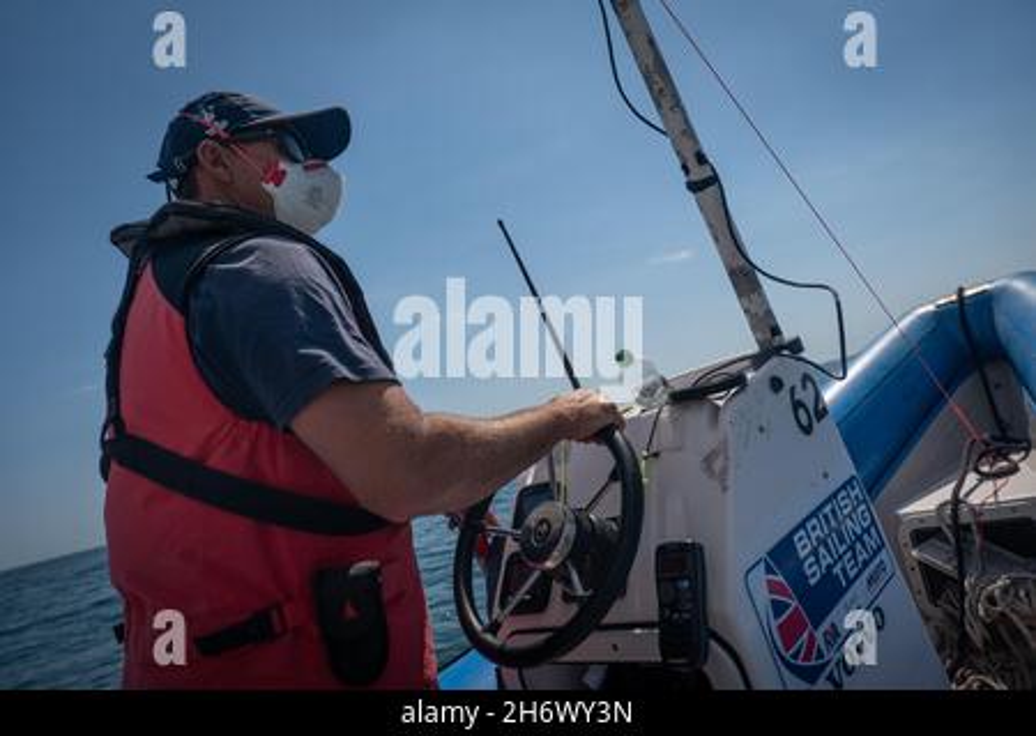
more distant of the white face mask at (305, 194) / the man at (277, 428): The white face mask.
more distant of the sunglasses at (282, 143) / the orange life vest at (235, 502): The sunglasses.
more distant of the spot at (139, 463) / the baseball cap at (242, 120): The baseball cap at (242, 120).
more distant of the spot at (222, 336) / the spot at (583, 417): The spot at (583, 417).
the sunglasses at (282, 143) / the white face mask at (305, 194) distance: 9 cm.
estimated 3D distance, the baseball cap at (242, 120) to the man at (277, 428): 53 cm.
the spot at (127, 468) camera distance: 98 cm.
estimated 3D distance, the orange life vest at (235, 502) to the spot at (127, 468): 16 cm.
